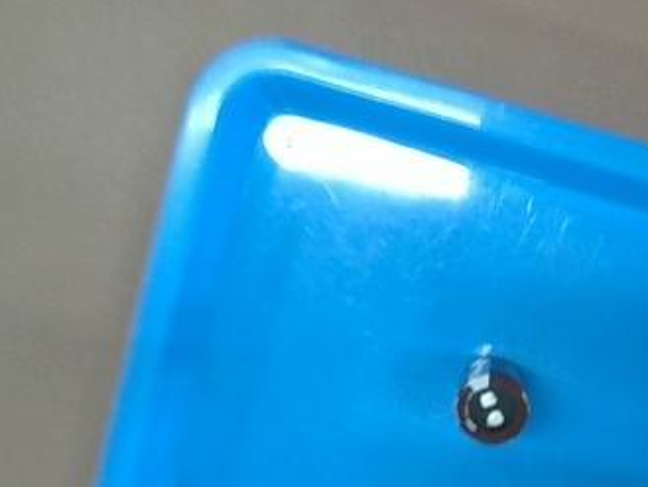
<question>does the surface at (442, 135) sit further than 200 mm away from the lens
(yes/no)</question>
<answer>Yes</answer>
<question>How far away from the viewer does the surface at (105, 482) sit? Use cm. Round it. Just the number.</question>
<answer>36</answer>
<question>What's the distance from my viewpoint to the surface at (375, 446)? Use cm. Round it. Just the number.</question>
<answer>35</answer>
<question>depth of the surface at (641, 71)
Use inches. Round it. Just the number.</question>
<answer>13</answer>
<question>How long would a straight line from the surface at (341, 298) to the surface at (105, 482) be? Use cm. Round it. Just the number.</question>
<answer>14</answer>
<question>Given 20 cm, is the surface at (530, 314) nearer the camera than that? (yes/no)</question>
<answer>No</answer>
